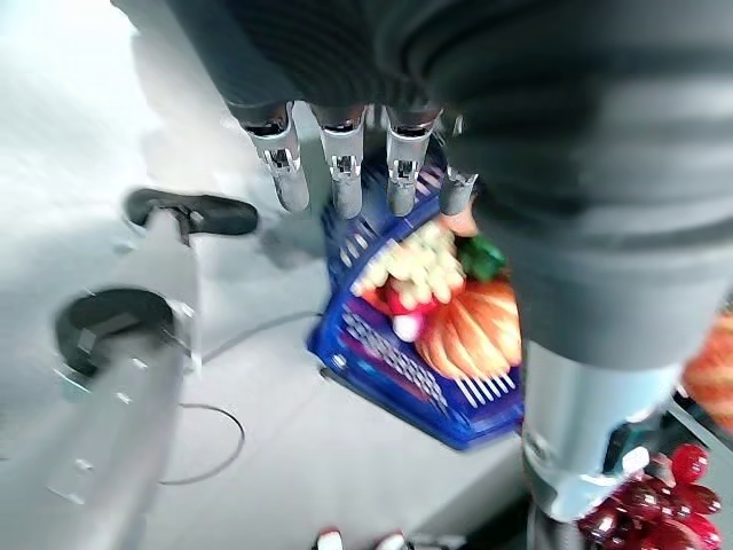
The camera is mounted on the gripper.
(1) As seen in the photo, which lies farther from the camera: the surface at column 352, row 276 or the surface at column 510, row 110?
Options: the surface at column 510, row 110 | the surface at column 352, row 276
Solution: the surface at column 352, row 276
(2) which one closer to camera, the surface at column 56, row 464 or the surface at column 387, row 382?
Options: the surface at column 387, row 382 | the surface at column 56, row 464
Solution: the surface at column 56, row 464
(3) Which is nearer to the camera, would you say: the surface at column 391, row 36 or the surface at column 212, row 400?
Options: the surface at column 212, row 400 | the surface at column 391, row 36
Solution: the surface at column 391, row 36
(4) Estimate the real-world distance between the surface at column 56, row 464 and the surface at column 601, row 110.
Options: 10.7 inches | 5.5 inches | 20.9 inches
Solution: 10.7 inches
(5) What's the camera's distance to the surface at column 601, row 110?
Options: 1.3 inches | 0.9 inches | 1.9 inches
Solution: 1.9 inches
